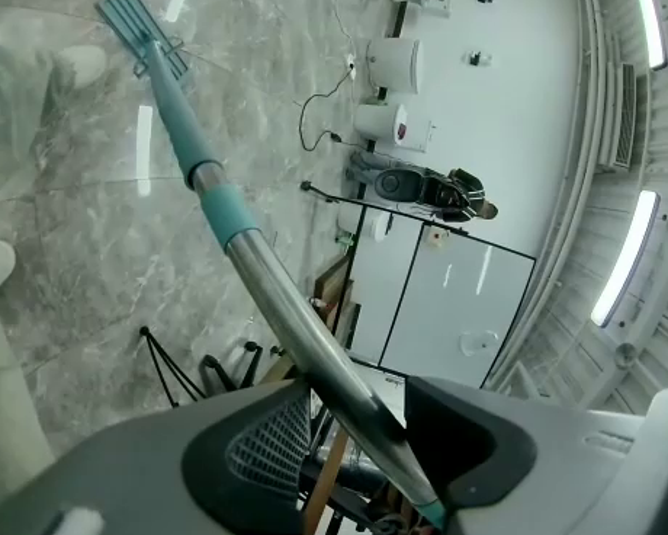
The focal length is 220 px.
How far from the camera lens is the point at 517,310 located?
1.299m

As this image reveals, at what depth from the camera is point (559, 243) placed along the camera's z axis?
5.814 ft

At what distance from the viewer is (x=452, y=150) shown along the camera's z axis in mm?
2241

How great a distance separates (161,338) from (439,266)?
1623 millimetres

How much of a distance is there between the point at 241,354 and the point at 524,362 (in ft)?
11.117

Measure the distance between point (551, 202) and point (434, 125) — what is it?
1773 millimetres

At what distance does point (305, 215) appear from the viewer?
5.265 ft

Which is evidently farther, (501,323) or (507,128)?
(507,128)

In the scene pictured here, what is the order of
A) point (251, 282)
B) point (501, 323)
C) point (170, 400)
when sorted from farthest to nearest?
point (501, 323), point (170, 400), point (251, 282)

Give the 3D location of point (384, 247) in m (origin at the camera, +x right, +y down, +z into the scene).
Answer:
(0.660, -0.264, 2.839)

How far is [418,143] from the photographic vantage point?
2.017 meters

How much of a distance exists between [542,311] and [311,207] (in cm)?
298.6

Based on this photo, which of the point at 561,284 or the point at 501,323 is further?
the point at 561,284

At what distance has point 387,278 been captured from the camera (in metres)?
2.957

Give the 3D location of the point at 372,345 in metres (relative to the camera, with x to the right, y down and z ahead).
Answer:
(0.606, 1.260, 3.368)

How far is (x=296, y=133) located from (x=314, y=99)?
283mm

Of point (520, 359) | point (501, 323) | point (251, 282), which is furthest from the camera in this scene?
point (520, 359)

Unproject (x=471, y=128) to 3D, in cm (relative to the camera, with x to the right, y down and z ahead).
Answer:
(159.5, -169.6, 207.4)

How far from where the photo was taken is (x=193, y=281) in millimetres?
823

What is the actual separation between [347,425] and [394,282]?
9.743 feet

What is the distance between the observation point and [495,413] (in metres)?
0.049

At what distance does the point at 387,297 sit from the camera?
3.038 metres

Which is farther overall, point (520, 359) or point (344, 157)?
point (520, 359)
